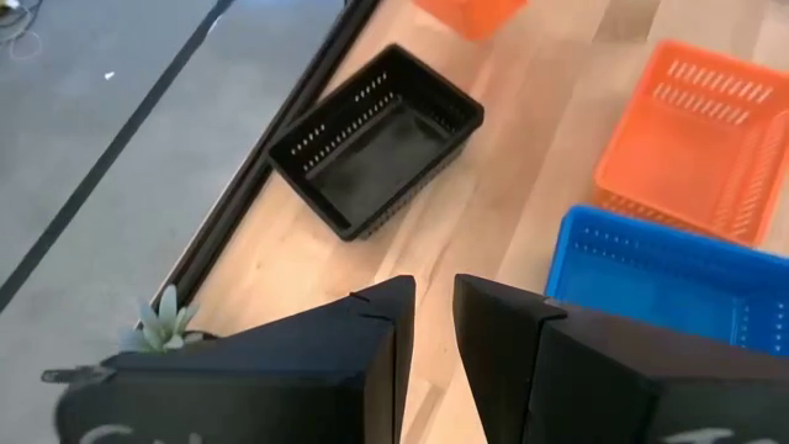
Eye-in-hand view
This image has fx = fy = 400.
how far left-right is the small green plant at (x=162, y=323) relative to the hand
Use centimetres. Answer in a sentence. I need to move sideways to line up with the small green plant at (x=162, y=323), and the move is 17.4 cm to the left.
Compute the distance along the gripper's forward axis from the finger tips to the small green plant at (x=162, y=323). Use centimetres. Answer in a sentence. The fingertips would come level with the small green plant at (x=162, y=323) after a forward move of 13.8 cm.
